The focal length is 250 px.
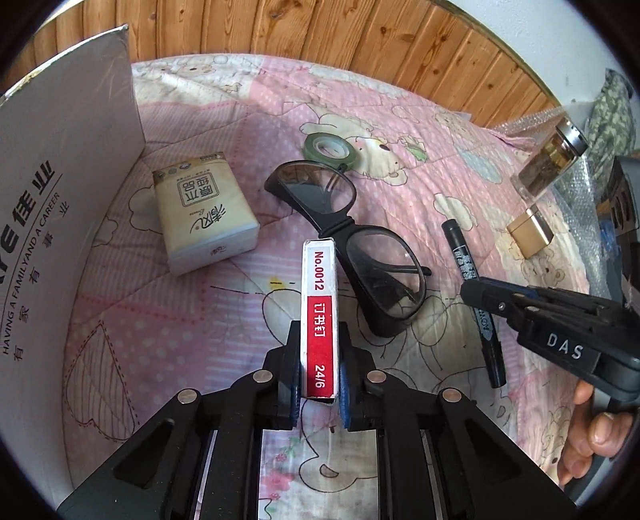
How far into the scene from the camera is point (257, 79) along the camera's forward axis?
25.8 cm

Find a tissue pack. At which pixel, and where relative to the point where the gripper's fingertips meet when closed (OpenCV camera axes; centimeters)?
(204, 216), offset (-6.1, -6.1, -0.8)

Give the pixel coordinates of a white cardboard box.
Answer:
(60, 200)

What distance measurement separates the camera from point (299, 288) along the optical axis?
14.4cm

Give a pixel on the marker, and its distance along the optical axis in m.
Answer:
(464, 256), 0.160 m

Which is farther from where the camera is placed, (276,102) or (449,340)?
(276,102)

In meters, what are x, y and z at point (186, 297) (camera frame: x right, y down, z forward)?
(-0.073, 0.018, 0.125)

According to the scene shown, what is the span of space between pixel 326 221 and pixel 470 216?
0.596ft

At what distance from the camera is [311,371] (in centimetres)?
8.7

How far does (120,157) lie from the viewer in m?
0.128

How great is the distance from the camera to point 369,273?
0.146m

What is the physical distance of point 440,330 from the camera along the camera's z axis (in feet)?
0.509

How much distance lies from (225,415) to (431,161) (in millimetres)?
308

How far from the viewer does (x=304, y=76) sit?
0.946ft

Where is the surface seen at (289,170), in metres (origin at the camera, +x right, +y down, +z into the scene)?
(-0.020, -0.069, 0.171)

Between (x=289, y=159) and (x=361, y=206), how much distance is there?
0.233 ft

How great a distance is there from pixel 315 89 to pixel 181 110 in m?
0.176

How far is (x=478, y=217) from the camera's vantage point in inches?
9.13

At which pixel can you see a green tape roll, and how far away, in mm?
(328, 148), 207 mm

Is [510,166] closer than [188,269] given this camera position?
No

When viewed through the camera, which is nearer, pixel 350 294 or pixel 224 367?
pixel 224 367
